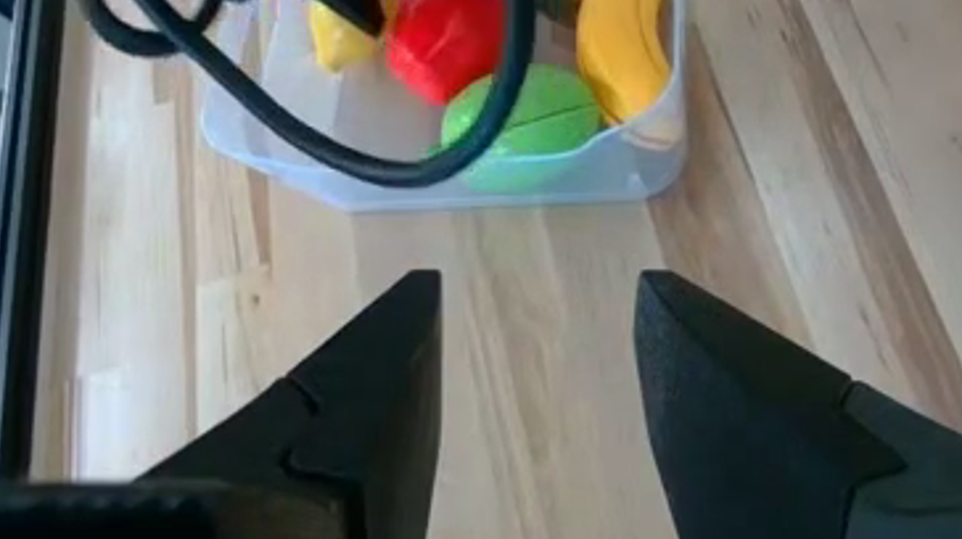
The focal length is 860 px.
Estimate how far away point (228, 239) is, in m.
0.413
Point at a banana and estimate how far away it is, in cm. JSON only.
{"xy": [619, 62], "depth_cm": 33.8}
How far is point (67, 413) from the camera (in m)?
0.408
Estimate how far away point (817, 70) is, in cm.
34.6
